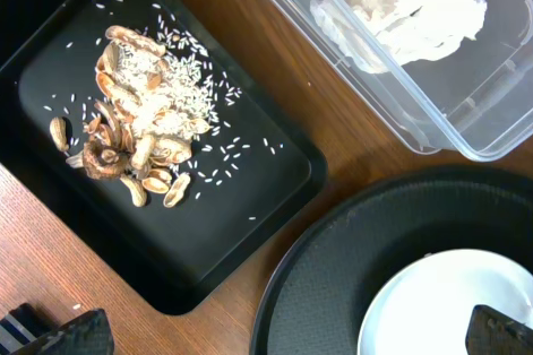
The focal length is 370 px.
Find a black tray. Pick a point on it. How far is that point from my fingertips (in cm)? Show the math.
Where the fingertips would meet: at (289, 327), depth ≈ 9.5 cm
Black tray: at (174, 249), depth ≈ 33.5 cm
Ahead = object depth − fingertip depth = 33.5 − 9.5 = 24.0 cm
Right of the fingertips ≈ -10.7 cm
Down from the fingertips ≈ 1.4 cm
Total distance = √(ahead² + right² + down²) = √(24.0² + (-10.7)² + 1.4²) = 26.3 cm
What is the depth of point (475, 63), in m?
0.33
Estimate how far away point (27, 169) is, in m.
0.30
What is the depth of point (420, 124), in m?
0.33
